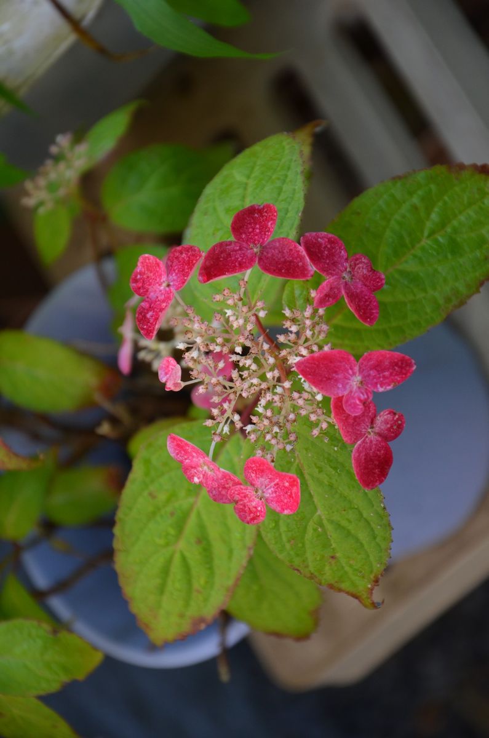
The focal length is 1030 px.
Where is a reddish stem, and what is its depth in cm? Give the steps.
Location: (74, 575)
Endpoints: (34, 598), (112, 552)
Apparent span = sqrt((112 - 34)^2 + (598 - 552)^2) = 91 px
True span: about 4.4 cm
Distance from the camera = focal length * true span / apparent span = 1030 * 4.4 / 91 = 49.8 cm
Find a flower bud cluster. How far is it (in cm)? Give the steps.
Location: (56, 174)
Endpoints: (33, 208), (82, 141)
Apparent span = sqrt((82 - 33)^2 + (208 - 141)^2) = 83 px
True span: about 3.7 cm
Distance from the camera = focal length * true span / apparent span = 1030 * 3.7 / 83 = 45.9 cm
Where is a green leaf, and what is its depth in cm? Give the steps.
Location: (176, 542)
Endpoints: (174, 639), (179, 427)
Apparent span = sqrt((179 - 174)^2 + (639 - 427)^2) = 212 px
True span: about 8.1 cm
Distance from the camera = focal length * true span / apparent span = 1030 * 8.1 / 212 = 39.4 cm
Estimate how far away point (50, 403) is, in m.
0.464
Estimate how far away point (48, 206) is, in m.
0.468
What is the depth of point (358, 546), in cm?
36.0
